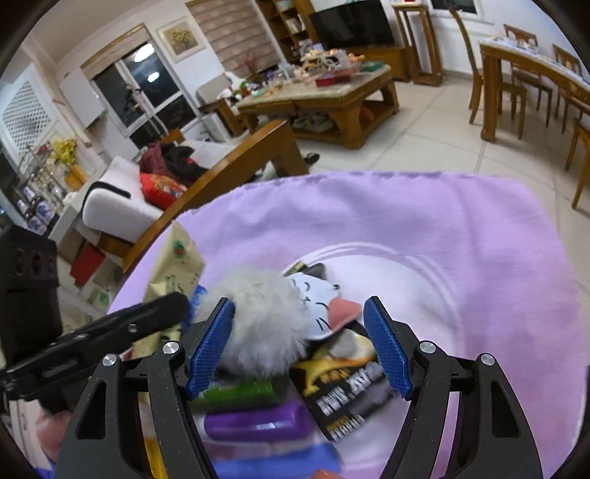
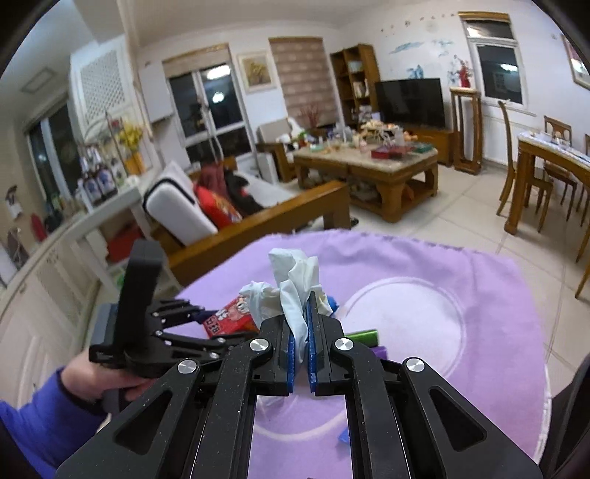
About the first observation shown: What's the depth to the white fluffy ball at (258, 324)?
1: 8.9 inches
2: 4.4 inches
2

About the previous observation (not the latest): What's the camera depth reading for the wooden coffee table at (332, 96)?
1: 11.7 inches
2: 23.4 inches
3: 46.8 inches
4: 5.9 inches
3

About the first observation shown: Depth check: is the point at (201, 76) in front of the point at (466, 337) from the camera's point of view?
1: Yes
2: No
2

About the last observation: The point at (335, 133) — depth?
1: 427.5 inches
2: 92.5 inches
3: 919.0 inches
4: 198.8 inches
2

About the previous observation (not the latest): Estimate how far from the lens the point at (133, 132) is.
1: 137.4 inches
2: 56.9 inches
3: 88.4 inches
3

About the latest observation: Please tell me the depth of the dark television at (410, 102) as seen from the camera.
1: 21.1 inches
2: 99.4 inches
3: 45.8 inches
2

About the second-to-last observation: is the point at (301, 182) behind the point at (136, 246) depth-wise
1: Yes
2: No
2

